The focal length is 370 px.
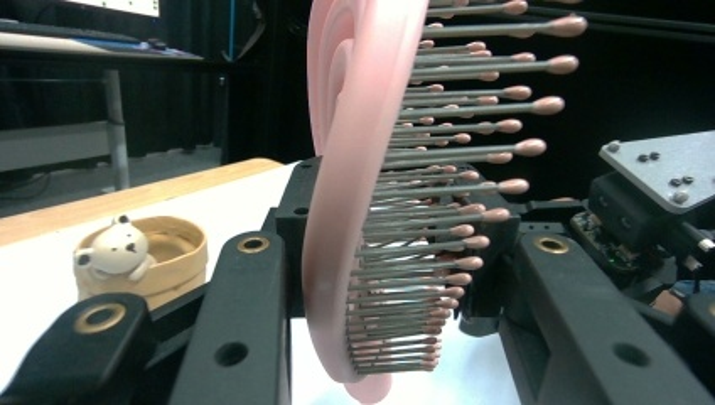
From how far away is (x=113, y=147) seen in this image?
1.616 m

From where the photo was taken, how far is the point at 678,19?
82.2 cm

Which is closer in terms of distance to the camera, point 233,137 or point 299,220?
point 299,220

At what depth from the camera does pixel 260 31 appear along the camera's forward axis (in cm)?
136.0

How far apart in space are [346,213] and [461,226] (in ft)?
0.108

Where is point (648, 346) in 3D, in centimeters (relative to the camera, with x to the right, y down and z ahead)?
(4.1, 2.0, 5.1)

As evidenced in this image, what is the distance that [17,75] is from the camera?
1372 millimetres

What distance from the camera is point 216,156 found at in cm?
245.9

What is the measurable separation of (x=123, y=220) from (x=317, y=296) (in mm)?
186

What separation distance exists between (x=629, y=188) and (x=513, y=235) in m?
0.176

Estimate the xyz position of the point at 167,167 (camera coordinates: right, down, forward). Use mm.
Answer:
(-1118, -205, 2149)

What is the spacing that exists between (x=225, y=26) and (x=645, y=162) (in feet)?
8.427

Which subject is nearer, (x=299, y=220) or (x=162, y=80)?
(x=299, y=220)

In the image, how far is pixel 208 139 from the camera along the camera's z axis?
2.488 m

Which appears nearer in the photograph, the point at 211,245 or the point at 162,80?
the point at 211,245

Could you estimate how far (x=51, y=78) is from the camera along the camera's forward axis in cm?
144.8

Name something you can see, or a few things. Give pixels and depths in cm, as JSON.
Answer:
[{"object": "pot", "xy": [144, 257], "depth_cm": 20.8}, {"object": "brush", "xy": [354, 169], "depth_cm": 6.4}]

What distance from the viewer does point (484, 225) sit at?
85 mm
